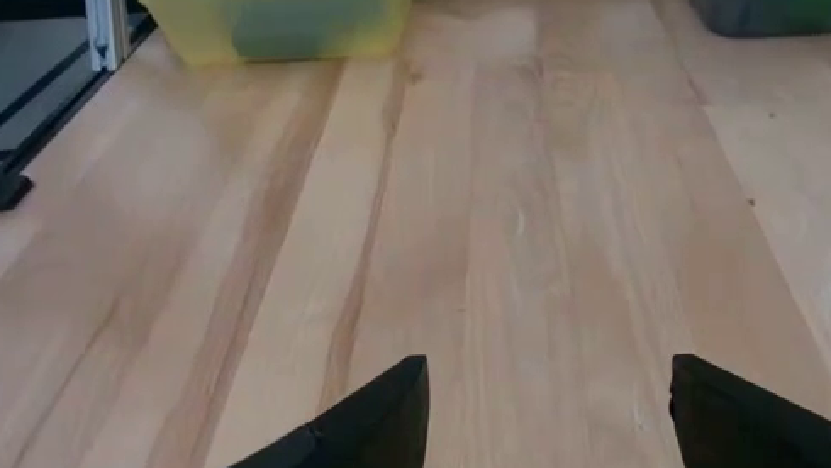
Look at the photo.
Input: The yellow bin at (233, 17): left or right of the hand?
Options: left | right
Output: left
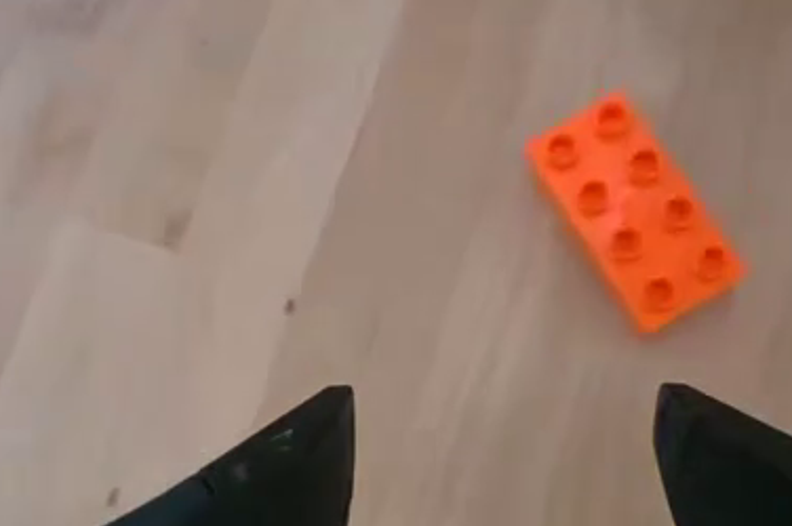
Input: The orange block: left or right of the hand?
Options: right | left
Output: right
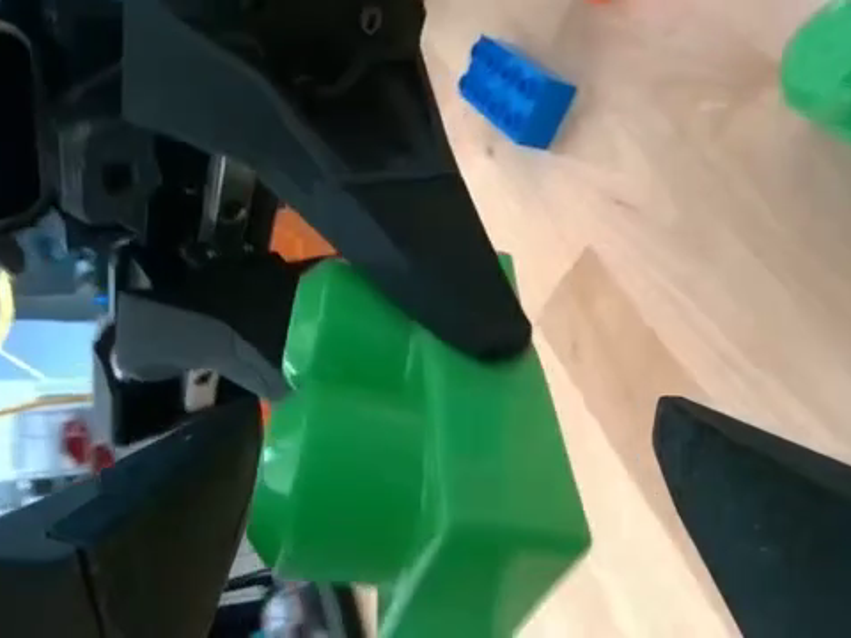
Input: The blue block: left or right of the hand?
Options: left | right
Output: right
